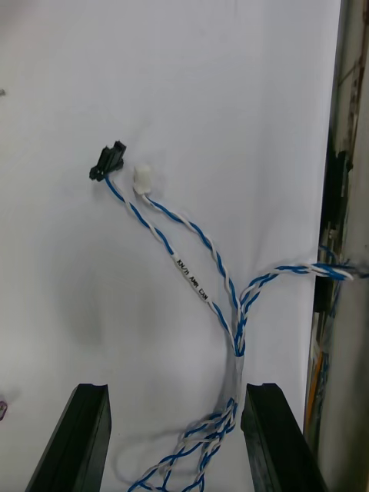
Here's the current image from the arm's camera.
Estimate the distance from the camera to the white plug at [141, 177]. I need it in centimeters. 10.5 cm
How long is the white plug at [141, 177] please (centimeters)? 1.0 cm
